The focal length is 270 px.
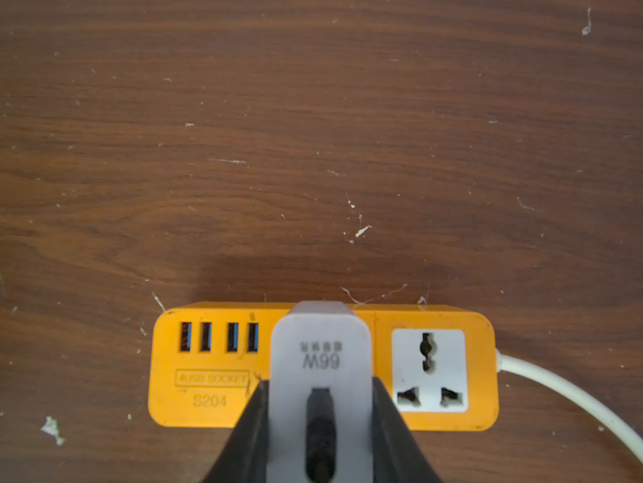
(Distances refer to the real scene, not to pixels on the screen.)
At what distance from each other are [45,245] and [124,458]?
0.125 meters

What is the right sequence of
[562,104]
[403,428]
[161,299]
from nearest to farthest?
[403,428]
[161,299]
[562,104]

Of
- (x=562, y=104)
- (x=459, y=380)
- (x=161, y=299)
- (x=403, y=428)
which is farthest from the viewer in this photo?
(x=562, y=104)

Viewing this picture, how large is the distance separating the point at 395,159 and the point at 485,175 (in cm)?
5.4

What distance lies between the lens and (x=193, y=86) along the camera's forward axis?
174 mm

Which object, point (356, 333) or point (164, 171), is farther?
point (164, 171)

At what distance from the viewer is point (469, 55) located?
17.9 cm

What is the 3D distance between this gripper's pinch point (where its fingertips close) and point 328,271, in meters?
0.072

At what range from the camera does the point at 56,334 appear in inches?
5.92

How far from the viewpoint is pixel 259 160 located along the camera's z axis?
0.167 metres

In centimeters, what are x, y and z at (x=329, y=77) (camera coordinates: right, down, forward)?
(0.5, -9.9, 17.6)

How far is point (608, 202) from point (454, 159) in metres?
0.091

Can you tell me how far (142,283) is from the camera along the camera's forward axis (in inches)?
6.12

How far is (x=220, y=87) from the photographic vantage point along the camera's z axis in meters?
0.174

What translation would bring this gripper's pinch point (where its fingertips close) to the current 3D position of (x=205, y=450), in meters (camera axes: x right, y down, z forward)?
(-0.060, 0.055, 0.049)

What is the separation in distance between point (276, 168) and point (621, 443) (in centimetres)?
23.3

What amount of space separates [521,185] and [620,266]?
6.8 centimetres

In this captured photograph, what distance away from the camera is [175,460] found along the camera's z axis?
0.142 metres

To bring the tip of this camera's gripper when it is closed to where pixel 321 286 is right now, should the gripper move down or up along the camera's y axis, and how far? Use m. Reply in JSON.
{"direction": "up", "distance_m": 0.027}

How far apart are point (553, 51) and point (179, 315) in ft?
0.874

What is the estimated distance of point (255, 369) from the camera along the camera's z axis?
12.0 cm

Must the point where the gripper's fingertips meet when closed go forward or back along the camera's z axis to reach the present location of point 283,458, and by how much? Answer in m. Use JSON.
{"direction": "back", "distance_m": 0.026}

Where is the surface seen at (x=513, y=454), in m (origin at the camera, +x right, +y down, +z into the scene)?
(0.101, 0.105, 0.145)

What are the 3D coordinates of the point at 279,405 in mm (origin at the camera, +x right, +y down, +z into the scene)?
(-11, 40, 70)

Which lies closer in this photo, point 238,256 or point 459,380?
point 459,380

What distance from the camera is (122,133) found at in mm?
169
